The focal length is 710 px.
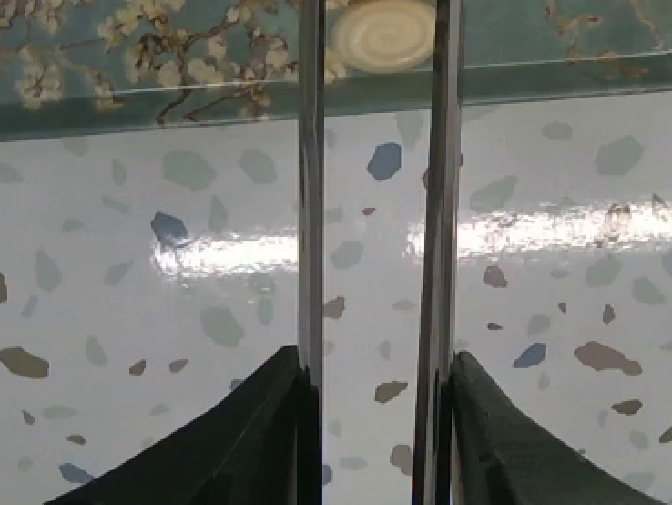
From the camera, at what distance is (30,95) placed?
0.267 m

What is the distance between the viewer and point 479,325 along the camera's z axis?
0.291 m

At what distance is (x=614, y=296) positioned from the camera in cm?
28.4

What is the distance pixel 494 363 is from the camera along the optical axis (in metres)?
0.297

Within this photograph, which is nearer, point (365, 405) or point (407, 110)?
point (407, 110)

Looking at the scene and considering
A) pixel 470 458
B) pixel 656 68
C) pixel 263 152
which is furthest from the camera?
pixel 263 152

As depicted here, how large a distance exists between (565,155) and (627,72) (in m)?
0.039

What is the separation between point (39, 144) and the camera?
0.278 meters

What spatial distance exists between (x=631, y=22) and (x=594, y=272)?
9.8 centimetres

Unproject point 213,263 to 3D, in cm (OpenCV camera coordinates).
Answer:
(-4.8, 0.4, 28.9)

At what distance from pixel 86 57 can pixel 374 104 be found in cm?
10.4

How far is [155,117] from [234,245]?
5.9cm

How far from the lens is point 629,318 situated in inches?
11.31

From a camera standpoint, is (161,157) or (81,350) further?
(81,350)

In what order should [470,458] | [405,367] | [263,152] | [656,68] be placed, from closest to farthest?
[470,458]
[656,68]
[263,152]
[405,367]

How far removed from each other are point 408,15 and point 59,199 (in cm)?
15.0

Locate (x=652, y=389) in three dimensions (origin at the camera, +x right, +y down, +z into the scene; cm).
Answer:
(13.8, 6.0, 29.7)

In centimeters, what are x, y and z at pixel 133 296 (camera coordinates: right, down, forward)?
(-8.0, 1.7, 29.5)

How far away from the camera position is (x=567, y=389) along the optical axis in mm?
299

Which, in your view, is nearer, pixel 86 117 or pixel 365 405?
pixel 86 117

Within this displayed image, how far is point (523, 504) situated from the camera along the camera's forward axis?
6.9 centimetres

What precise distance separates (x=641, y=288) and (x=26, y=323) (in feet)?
0.828

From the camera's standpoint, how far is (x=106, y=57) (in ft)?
0.856
